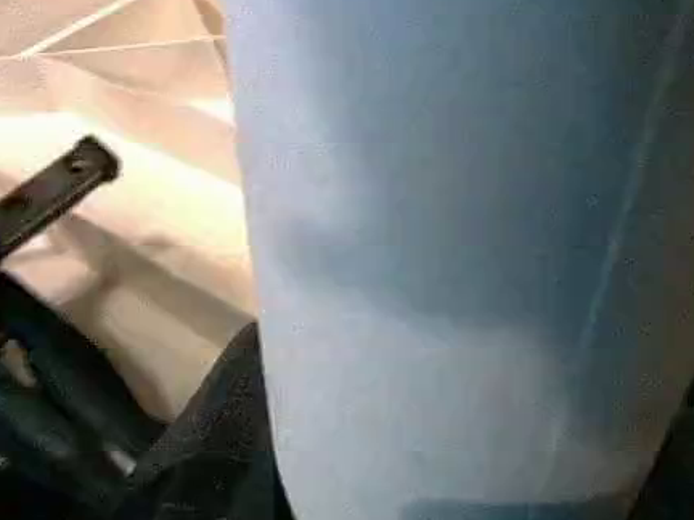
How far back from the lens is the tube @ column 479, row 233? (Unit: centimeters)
4.3 centimeters
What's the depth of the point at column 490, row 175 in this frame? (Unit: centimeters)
4.1 centimeters
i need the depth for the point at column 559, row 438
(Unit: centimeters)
5.3 centimeters
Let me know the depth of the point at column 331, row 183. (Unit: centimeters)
4.5 centimeters
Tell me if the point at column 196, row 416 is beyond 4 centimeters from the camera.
yes
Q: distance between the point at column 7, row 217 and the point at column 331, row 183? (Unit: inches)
7.0 inches
